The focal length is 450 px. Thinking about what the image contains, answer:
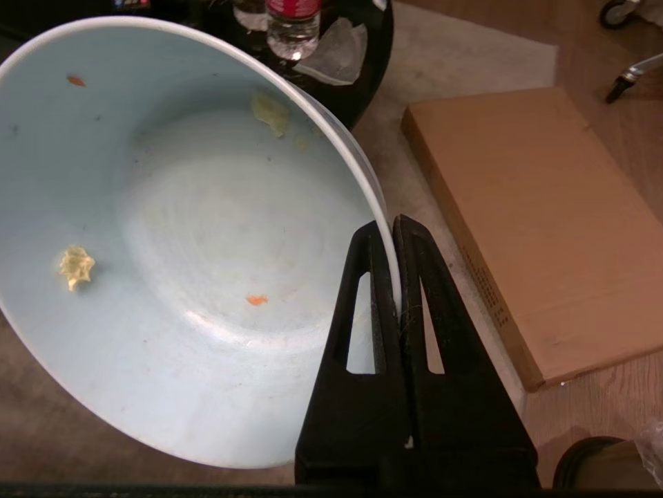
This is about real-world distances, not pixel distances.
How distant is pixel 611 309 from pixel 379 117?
2.175 ft

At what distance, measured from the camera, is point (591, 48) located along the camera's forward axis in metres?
1.308

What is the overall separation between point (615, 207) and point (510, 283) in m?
0.333

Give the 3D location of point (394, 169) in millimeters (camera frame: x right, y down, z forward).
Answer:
(147, -183, 1019)

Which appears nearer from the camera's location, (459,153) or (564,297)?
(564,297)

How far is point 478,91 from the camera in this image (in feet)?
3.817

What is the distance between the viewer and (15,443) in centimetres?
69.6

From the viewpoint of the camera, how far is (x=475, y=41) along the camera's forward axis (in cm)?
126.7

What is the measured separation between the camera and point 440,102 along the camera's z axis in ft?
3.405

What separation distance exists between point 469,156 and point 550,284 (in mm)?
323

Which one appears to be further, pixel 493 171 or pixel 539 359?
pixel 493 171

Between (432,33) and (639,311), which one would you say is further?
(432,33)

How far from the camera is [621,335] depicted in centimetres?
78.2

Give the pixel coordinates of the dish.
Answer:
(138, 234)

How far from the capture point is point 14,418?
2.338 ft

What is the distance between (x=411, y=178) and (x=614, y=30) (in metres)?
0.963

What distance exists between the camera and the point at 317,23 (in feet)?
1.791

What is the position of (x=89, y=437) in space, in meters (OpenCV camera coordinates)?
(-0.375, 0.292, 0.706)
